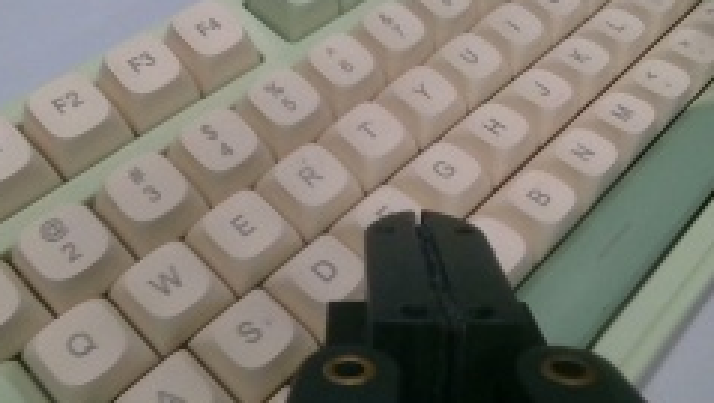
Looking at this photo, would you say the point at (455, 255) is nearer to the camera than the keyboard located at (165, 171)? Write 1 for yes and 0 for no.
1

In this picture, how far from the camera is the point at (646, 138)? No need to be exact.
6 inches

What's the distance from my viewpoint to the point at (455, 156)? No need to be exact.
6 inches

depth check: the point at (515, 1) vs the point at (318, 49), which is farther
the point at (515, 1)

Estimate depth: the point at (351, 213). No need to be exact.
5 inches

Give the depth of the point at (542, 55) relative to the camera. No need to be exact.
7 inches

